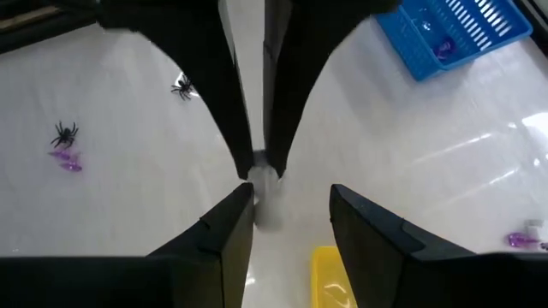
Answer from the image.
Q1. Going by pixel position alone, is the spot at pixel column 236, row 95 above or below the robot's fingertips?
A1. above

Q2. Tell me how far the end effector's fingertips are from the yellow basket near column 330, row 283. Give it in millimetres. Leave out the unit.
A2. 196

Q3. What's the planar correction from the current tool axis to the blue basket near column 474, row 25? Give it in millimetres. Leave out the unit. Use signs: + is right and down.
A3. [224, -83]

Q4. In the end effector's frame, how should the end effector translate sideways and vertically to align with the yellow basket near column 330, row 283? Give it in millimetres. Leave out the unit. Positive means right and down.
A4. [45, 155]

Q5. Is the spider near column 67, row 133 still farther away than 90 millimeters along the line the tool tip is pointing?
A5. yes

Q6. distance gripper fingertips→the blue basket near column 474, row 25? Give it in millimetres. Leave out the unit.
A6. 350

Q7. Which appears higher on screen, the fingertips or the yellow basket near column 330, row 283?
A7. the fingertips

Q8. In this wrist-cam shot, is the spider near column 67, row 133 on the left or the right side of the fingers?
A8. left

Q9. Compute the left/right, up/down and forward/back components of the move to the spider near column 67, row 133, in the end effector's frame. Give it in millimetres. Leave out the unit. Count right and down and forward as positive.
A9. [-239, 32, 198]

